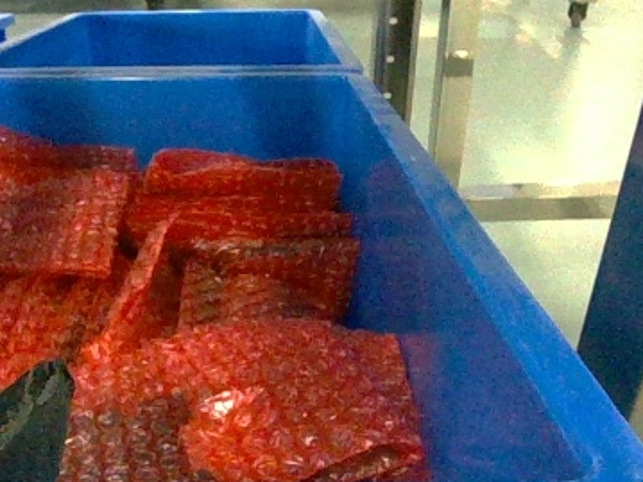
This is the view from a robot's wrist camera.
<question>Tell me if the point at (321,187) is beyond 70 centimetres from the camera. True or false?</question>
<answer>False</answer>
